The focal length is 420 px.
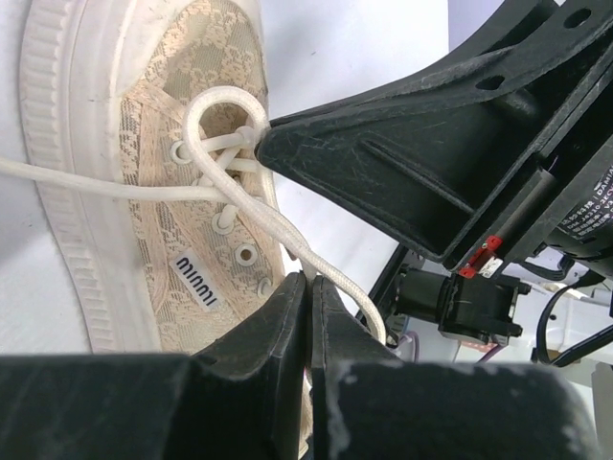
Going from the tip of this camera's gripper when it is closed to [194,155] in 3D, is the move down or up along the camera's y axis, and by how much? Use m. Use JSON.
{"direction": "up", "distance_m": 0.043}

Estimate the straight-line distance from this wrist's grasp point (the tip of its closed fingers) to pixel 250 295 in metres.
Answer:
0.037

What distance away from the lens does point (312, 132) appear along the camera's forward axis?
13.9 centimetres

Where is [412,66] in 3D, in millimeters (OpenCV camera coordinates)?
(120, -185, 467)

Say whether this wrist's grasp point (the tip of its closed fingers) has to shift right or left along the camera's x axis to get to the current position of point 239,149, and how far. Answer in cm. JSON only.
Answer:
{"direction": "left", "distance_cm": 2.9}

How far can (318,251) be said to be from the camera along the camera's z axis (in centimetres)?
36.0

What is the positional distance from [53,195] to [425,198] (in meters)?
0.142

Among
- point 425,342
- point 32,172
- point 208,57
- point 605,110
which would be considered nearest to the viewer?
point 605,110

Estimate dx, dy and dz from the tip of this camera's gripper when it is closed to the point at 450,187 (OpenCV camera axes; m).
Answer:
(0.051, -0.034, 0.002)

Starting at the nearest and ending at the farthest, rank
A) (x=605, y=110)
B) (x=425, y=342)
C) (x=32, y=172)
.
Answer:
(x=605, y=110) → (x=32, y=172) → (x=425, y=342)

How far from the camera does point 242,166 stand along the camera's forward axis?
167 millimetres

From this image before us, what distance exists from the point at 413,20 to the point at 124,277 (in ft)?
1.372

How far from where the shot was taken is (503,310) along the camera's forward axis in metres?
0.442

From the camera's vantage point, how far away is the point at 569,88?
0.128 metres

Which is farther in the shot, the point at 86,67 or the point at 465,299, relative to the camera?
the point at 465,299

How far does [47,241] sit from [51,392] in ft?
0.544

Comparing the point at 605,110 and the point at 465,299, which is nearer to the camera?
the point at 605,110

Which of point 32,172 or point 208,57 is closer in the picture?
point 32,172

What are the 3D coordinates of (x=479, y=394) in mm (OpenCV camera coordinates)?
(13, 13, 31)

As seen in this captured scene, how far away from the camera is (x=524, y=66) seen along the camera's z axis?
130 millimetres

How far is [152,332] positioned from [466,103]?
147 millimetres

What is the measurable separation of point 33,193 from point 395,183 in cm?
14.1

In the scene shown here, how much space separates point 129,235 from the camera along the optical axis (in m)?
0.159

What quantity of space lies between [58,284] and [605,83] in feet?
0.719

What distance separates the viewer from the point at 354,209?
152mm

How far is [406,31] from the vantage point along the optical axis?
43.8 cm

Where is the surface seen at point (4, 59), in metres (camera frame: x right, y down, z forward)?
(-0.107, -0.060, 0.152)
